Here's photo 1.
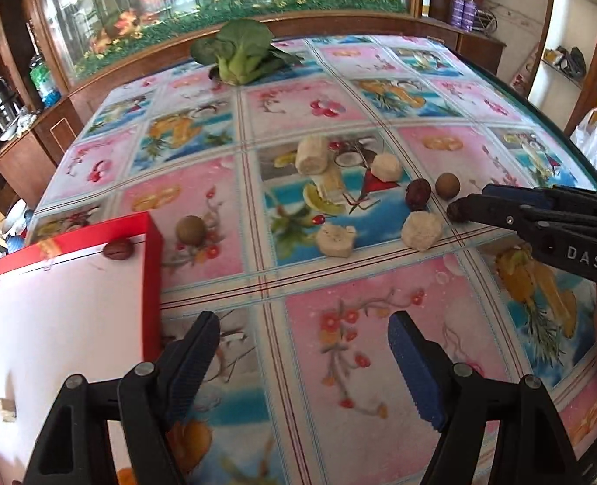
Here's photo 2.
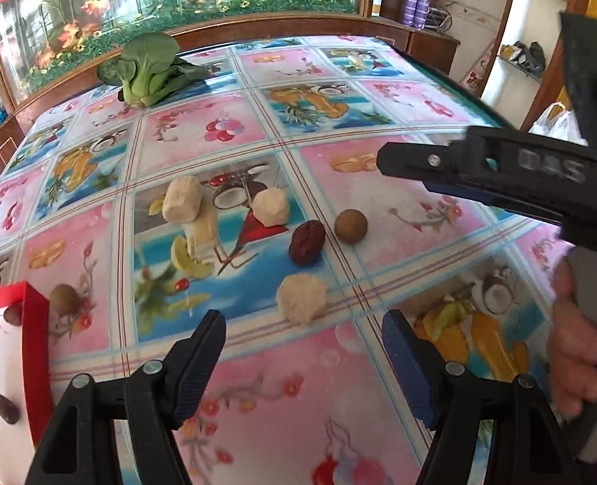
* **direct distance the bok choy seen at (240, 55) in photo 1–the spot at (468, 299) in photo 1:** 15.4 in
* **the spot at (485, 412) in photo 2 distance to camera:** 2.1 in
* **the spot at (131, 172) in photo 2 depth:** 8.3 in
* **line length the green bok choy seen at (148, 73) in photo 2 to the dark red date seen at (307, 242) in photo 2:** 12.2 in
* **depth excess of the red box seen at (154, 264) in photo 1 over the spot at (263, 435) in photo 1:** 2.1 in
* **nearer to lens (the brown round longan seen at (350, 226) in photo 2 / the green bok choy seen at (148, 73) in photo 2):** the brown round longan
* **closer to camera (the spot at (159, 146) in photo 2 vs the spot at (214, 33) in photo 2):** the spot at (159, 146) in photo 2
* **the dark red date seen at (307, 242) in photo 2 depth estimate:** 6.1 in
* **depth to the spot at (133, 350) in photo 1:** 5.5 in
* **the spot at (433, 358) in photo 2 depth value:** 3.0 in
